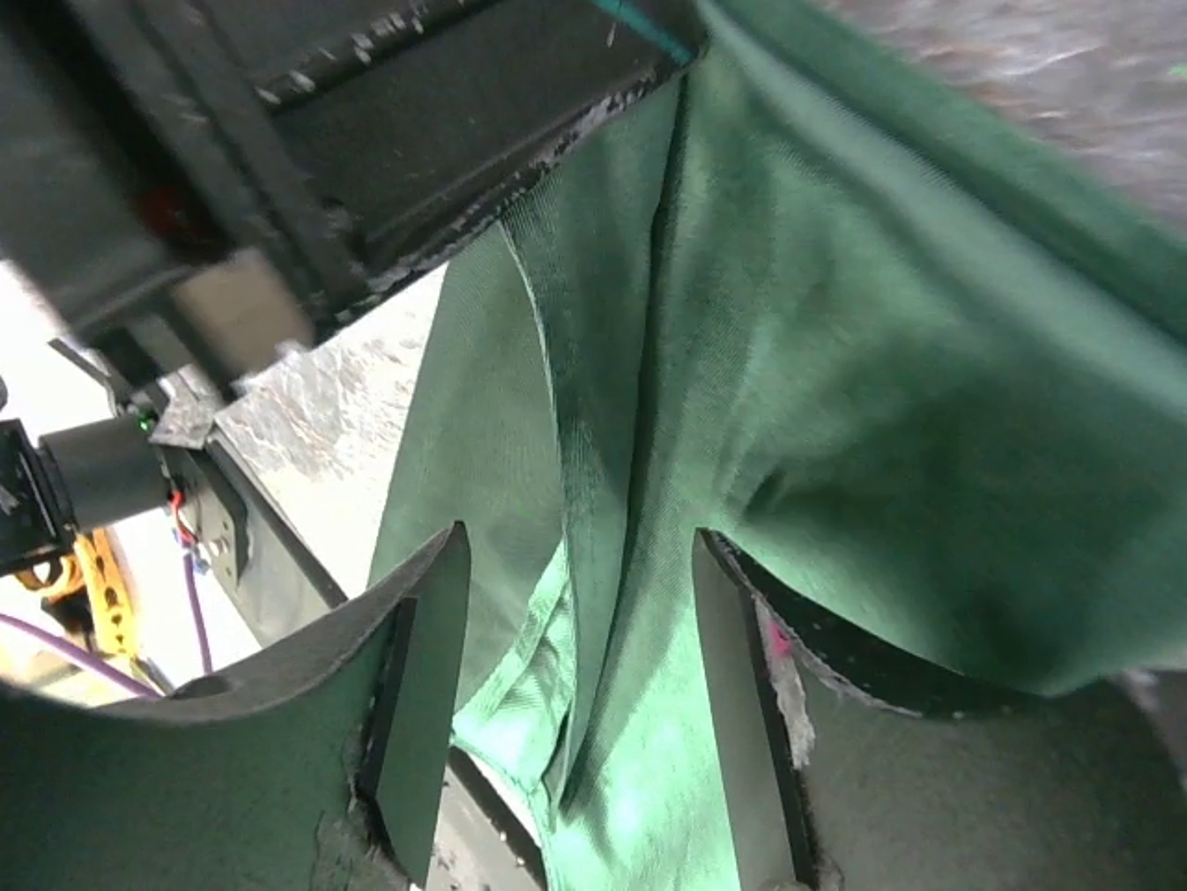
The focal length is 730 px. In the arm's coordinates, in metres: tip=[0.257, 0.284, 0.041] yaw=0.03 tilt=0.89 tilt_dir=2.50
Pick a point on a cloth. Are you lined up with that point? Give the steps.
Cloth: at (842, 333)
Where the gripper would land if it went straight down: (676, 500)
Offset right in the picture ≈ 0.037 m
Offset up in the picture ≈ 0.045 m
Picture right, in the arm's axes = (cos(yaw), sin(yaw)) = (cos(0.03), sin(0.03)) = (1.000, 0.030)
Picture up, in the arm's axes = (-sin(yaw), cos(yaw)) = (-0.030, 1.000)
Move = offset right × picture right + offset up × picture up = 0.037 × (1.000, 0.030) + 0.045 × (-0.030, 1.000) = (0.036, 0.046) m
Goal = tip + move = (0.257, 0.284) + (0.036, 0.046) = (0.293, 0.330) m
Length of the move = √(0.036² + 0.046²) = 0.058 m
Lined up (within 0.02 m)? 0.058 ≥ 0.02, so no
